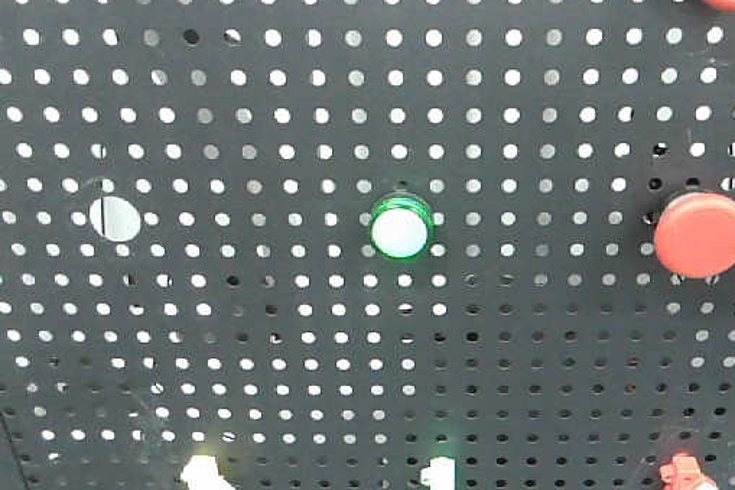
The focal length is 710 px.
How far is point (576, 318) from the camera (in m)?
0.338
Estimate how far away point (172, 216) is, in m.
0.316
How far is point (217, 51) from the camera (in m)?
0.283
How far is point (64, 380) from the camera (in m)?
0.358
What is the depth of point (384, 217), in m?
0.302
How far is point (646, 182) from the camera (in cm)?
30.7
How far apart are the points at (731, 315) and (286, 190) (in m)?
0.215
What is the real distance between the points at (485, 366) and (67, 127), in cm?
21.4
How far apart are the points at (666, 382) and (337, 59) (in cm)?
22.2
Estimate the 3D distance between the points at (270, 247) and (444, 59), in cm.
11.5
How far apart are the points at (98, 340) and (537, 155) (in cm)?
23.1
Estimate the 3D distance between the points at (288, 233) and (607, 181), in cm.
14.3
